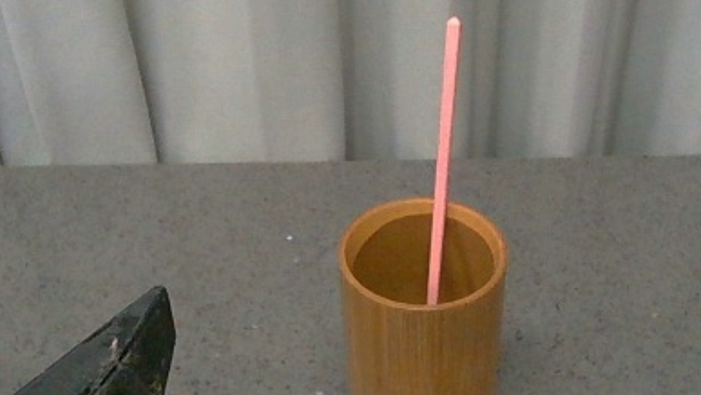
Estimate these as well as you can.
Distance from the jaw tips to the cup at pixel 421,361 along the approach axis? Use a full sentence.
Answer: In the gripper's forward direction, the gap from the tips to the cup at pixel 421,361 measures 156 millimetres.
Up-down offset from the TCP line to the cup at pixel 421,361, per the wrist camera? Use a full sentence.
Answer: In the tool frame, the cup at pixel 421,361's up/down displacement from the approach line is 177 millimetres down.
